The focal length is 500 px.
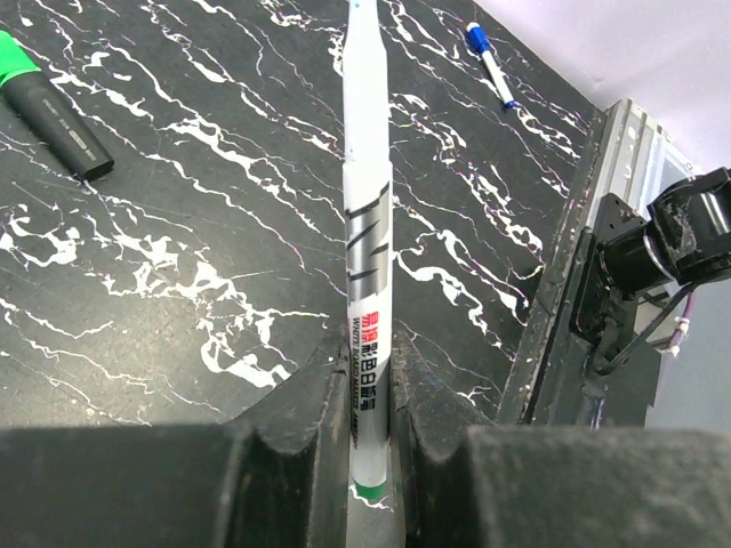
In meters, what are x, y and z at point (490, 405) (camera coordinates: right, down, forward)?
(0.099, 0.105, 0.388)

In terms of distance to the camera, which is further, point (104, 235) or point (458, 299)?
point (458, 299)

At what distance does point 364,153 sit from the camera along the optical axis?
0.09 meters

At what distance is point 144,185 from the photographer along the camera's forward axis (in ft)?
1.10

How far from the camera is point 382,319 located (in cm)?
11.0

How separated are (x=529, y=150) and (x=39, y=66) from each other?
1.457ft

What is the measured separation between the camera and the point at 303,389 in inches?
3.74

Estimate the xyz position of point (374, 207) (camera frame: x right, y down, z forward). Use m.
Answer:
(0.002, -0.013, 0.098)

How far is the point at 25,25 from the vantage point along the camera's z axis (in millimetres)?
343

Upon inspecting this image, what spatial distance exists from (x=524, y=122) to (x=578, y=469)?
1.876 ft

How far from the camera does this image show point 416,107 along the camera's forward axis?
0.48m

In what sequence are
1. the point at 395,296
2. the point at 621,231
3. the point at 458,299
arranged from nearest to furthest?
the point at 395,296
the point at 458,299
the point at 621,231

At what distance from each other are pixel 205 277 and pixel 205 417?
0.294ft

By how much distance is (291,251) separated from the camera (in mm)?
364

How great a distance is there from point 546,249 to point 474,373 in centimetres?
16.7

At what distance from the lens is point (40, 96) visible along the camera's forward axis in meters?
0.31

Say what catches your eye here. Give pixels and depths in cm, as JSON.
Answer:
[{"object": "slim white-grey pen", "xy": [368, 227], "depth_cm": 9.9}, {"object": "small blue-and-white pen", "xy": [491, 63], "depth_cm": 55.4}]

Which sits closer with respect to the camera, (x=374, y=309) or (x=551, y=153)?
(x=374, y=309)
